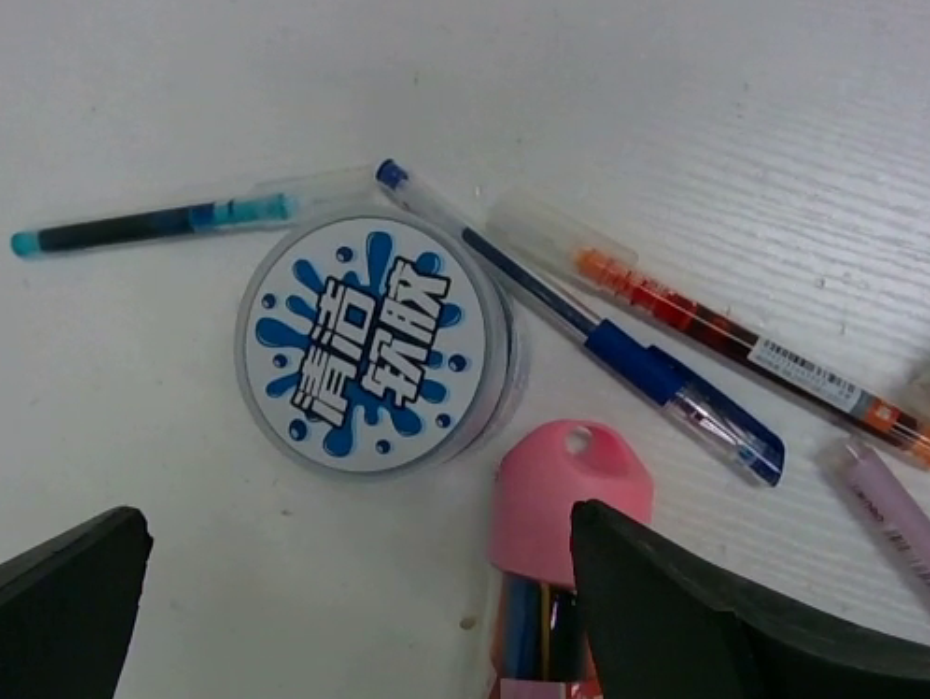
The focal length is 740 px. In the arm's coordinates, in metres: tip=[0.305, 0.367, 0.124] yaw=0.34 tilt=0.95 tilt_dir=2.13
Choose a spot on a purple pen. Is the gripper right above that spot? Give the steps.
Purple pen: at (925, 550)
Where the gripper would land: (453, 495)
Error right in the image ~ 0.128 m
Error up in the image ~ -0.015 m
Image right, in the arm's axes = (cos(yaw), sin(yaw)) = (cos(0.34), sin(0.34)) = (0.943, 0.333)
Image up, in the arm's axes = (-sin(yaw), cos(yaw)) = (-0.333, 0.943)
Move = error right * image right + error up * image up = 0.128 * (0.943, 0.333) + (-0.015) * (-0.333, 0.943) = (0.126, 0.028) m
New position = tip + move = (0.305, 0.367) + (0.126, 0.028) = (0.431, 0.395) m
Distance to move = sqrt(0.126**2 + 0.028**2) = 0.129 m
Lined up (within 0.02 m)? 0.129 >= 0.02, so no
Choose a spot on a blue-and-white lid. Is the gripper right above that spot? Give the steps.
Blue-and-white lid: at (372, 329)
Where the gripper would land: (453, 495)
Error right in the image ~ -0.002 m
Error up in the image ~ 0.042 m
Image right, in the arm's axes = (cos(yaw), sin(yaw)) = (cos(0.34), sin(0.34)) = (0.943, 0.333)
Image up, in the arm's axes = (-sin(yaw), cos(yaw)) = (-0.333, 0.943)
Move = error right * image right + error up * image up = -0.002 * (0.943, 0.333) + 0.042 * (-0.333, 0.943) = (-0.016, 0.039) m
New position = tip + move = (0.305, 0.367) + (-0.016, 0.039) = (0.289, 0.406) m
Distance to move = sqrt((-0.016)**2 + 0.039**2) = 0.042 m
Lined up (within 0.02 m)? 0.042 >= 0.02, so no
